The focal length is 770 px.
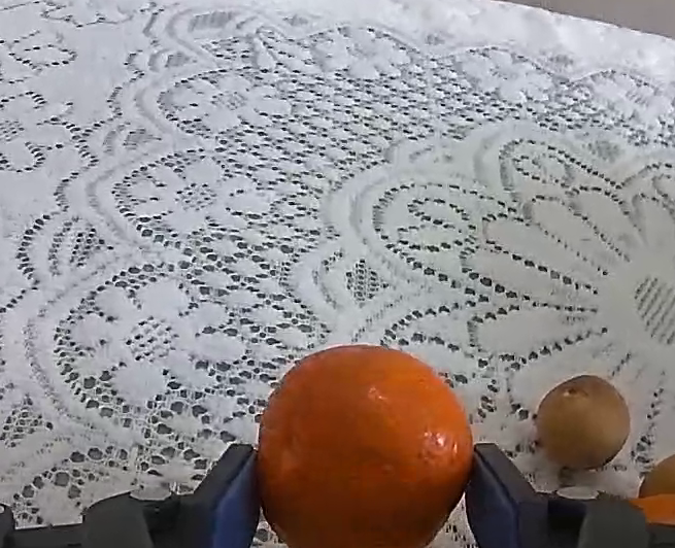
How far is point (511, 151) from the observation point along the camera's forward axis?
1.094ft

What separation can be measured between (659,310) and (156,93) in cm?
23.0

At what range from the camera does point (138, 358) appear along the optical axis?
221 millimetres

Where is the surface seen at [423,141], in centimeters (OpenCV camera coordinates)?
(3.7, -5.8, 33.0)

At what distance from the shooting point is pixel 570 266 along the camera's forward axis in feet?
0.909

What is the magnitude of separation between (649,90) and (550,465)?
0.281 meters

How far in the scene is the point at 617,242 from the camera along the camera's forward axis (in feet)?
0.958

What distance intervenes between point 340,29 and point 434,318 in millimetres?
215

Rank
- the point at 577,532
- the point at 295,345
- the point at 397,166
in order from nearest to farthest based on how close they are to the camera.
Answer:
the point at 577,532
the point at 295,345
the point at 397,166

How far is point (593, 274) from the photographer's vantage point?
0.276 m

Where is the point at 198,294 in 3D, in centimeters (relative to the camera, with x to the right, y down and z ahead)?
(-4.5, 0.6, 24.4)

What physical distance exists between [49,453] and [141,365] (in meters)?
0.040

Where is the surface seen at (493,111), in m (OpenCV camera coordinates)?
(0.074, -0.078, 0.359)

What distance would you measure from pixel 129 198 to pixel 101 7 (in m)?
0.179

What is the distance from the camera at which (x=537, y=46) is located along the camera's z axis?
1.395ft

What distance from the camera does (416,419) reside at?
132mm

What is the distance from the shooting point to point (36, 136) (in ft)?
0.978

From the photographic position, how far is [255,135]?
1.036ft

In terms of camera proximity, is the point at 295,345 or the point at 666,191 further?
the point at 666,191

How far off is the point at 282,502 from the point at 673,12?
1.787 feet

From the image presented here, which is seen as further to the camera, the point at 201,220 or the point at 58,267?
the point at 201,220

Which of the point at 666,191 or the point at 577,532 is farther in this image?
the point at 666,191

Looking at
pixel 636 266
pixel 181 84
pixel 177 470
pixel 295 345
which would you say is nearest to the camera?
pixel 177 470
